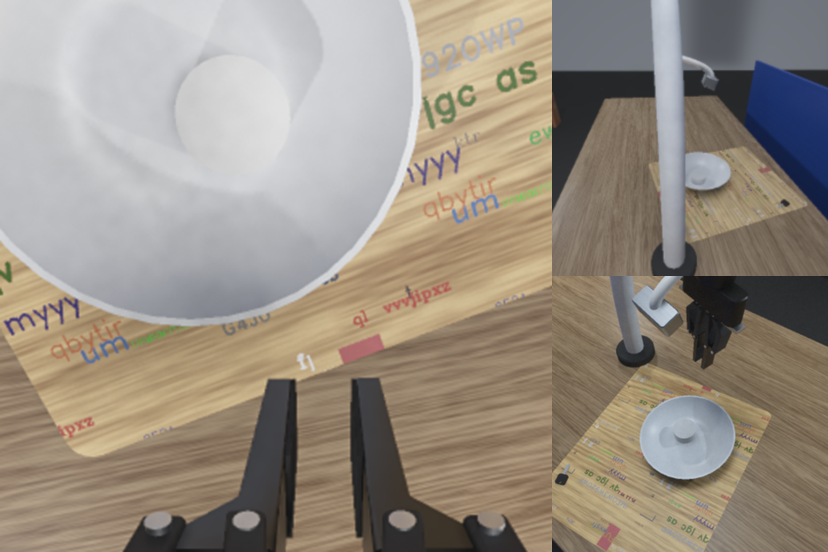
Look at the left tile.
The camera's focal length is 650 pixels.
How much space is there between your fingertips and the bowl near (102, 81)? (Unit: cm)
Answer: 17.6
